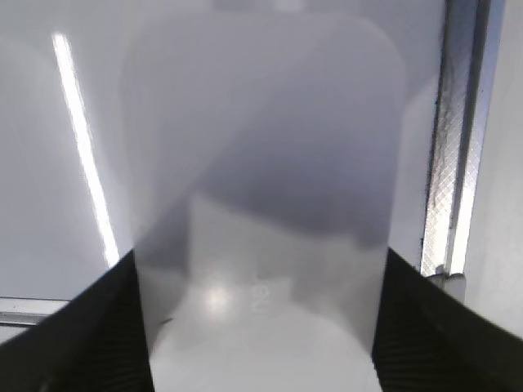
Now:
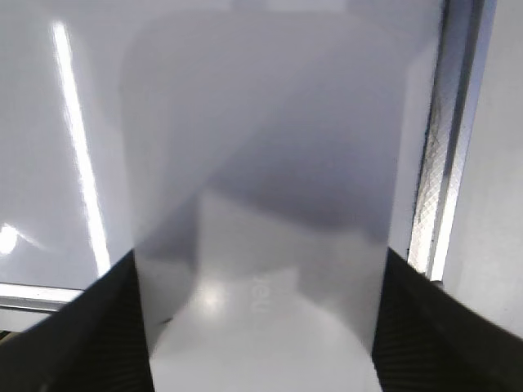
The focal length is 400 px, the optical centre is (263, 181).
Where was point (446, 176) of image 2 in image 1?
[463, 152]
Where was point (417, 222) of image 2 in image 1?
[432, 207]
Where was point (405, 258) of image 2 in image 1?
[418, 250]
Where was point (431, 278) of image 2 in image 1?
[451, 271]
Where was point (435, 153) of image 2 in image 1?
[448, 125]
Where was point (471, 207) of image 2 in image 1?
[493, 188]
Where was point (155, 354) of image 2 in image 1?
moved
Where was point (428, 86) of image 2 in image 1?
[437, 46]
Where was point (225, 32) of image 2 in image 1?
out of view
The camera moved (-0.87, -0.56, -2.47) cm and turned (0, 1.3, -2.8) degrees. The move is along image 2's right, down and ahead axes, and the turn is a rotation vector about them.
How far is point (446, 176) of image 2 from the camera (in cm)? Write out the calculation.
Same point in image 1: (463, 152)
Lens distortion: small
Without the rotation = (463, 152) rotated by (0, -1.3, 2.8) degrees = (453, 162)
Parallax in y = 162 − 176 = -14 px
Pixels from centre = 162 − 181 = -19 px
Depth = (focal length × move down − pixels from centre × move ahead) / parallax = (400 × (-0.56) − (-19) × (-2.47)) / (-14) = (-224 − 46.93) / (-14) = -270.93 / (-14) = 19.4 cm
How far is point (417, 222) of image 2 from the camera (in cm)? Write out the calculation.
Same point in image 1: (432, 207)
Lens distortion: small
Without the rotation = (432, 207) rotated by (0, -1.3, 2.8) degrees = (420, 215)
Parallax in y = 215 − 222 = -7 px, too small to triangulate
Depth ≈ 20.1 cm
